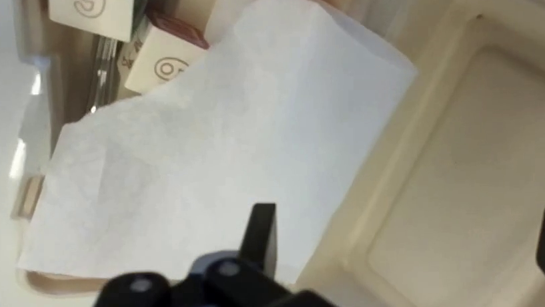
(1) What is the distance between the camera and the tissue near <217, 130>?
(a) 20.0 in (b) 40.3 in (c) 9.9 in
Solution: (c) 9.9 in
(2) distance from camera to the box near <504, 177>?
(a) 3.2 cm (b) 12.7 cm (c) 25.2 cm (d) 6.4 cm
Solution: (c) 25.2 cm
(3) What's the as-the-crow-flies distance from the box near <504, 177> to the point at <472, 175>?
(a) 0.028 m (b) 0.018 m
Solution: (b) 0.018 m
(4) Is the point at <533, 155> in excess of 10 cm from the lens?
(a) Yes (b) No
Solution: (a) Yes
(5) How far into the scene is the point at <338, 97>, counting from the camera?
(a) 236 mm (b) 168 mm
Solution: (a) 236 mm
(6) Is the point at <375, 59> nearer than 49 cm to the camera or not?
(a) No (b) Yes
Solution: (b) Yes
